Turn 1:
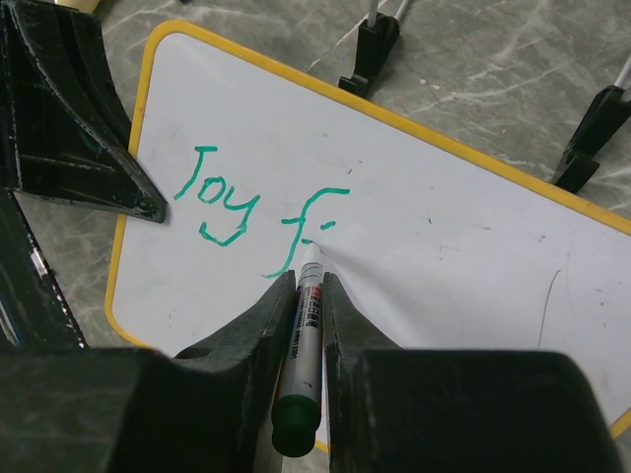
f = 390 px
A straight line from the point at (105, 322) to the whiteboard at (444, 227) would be 310 mm long.
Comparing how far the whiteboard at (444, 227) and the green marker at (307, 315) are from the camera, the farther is the whiteboard.
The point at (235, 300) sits 232 mm from the camera.
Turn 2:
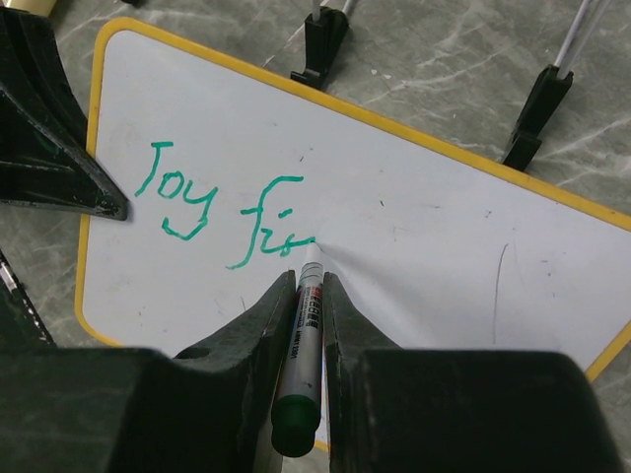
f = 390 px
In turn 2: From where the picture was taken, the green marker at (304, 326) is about 110 mm away.
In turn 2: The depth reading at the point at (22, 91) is 203 mm.
